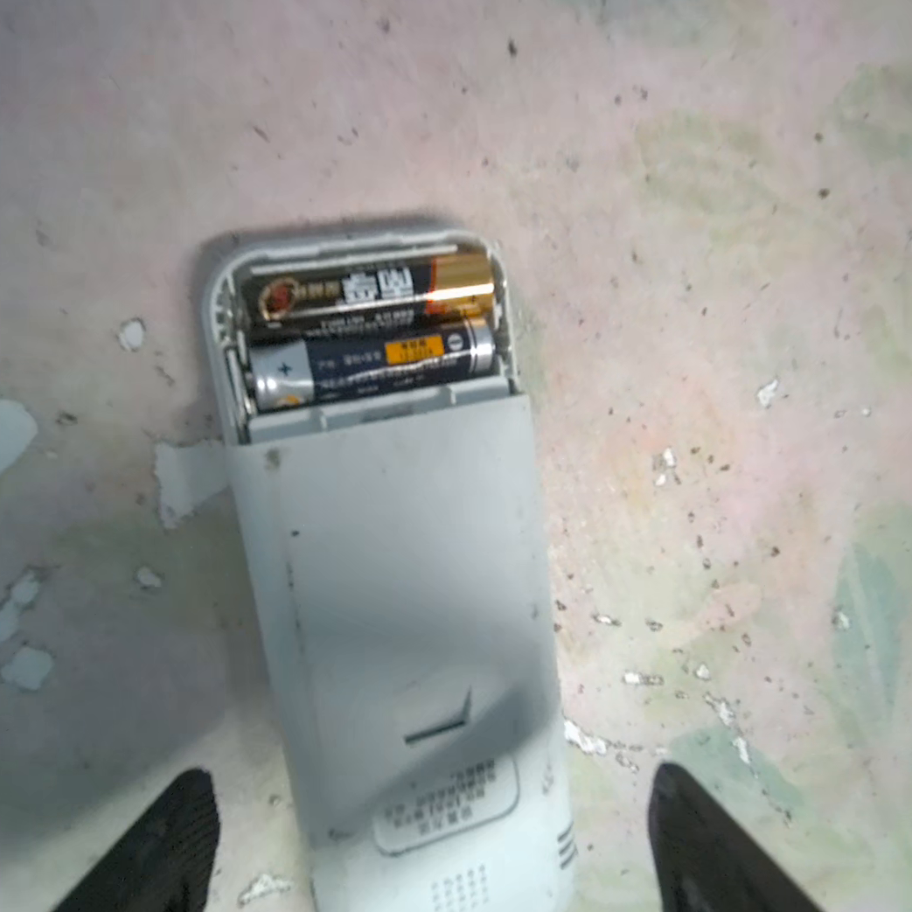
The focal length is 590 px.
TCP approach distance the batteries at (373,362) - 1.4in
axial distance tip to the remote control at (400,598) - 0.8in
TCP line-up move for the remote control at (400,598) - left: 0.1in; up: 0.8in
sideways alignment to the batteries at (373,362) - left: 0.3in
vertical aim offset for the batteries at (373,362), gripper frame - up: 2.2in
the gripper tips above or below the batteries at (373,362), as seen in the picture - below
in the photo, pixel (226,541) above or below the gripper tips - above
